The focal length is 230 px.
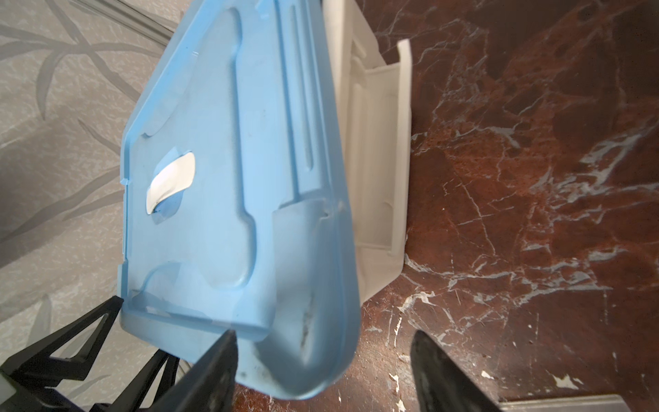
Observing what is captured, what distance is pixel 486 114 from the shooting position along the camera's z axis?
0.690 ft

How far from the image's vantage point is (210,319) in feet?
0.488

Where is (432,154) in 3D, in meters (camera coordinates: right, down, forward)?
(0.115, -0.050, 0.237)

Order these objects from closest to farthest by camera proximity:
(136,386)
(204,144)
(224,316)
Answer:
(224,316) < (204,144) < (136,386)

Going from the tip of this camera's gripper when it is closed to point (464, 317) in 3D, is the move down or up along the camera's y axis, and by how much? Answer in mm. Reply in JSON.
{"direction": "down", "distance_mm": 45}

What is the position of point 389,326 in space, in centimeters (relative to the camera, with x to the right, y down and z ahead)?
(7.7, 12.4, 25.9)

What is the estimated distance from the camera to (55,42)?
0.455m

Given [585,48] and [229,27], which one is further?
[585,48]

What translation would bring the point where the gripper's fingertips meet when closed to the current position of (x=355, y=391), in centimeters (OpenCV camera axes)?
(4.4, 15.8, 18.6)

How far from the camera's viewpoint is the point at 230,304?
0.136 m

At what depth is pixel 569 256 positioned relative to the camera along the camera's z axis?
0.173m

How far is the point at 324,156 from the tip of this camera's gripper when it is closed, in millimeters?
71

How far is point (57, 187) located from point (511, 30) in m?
0.776

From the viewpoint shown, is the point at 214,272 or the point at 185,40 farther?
the point at 185,40

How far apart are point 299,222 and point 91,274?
695 millimetres

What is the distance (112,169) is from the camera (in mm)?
543

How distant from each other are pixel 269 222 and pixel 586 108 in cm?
24.2

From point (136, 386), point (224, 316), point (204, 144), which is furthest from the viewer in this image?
point (136, 386)

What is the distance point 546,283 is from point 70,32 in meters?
0.834

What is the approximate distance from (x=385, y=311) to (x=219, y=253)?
199mm

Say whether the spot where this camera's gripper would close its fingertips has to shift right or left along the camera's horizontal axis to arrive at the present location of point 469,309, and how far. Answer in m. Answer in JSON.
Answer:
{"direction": "right", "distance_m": 0.137}

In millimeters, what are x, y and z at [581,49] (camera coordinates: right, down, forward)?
(198, -112, 176)

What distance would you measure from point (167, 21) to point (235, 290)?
2.201ft

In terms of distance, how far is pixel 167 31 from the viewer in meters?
0.557

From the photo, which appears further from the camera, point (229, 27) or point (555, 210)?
point (555, 210)

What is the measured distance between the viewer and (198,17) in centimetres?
17.9

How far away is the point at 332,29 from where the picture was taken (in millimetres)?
112
